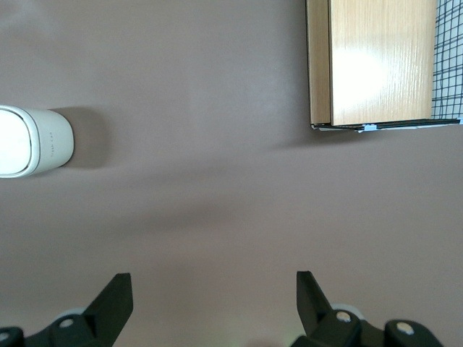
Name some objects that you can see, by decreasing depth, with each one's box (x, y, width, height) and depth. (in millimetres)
1. white plastic container: [0, 105, 74, 73]; 488 mm
2. light wooden box: [307, 0, 130, 127]; 437 mm

